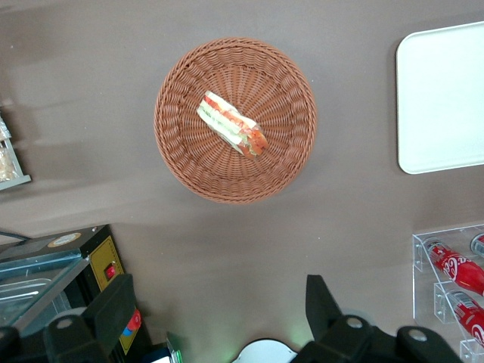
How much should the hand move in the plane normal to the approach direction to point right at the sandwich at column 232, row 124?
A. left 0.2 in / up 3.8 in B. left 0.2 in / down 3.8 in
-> A
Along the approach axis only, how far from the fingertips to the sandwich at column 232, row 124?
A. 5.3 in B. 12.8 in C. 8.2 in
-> B
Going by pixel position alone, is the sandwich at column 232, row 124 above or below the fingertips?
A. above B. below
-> A
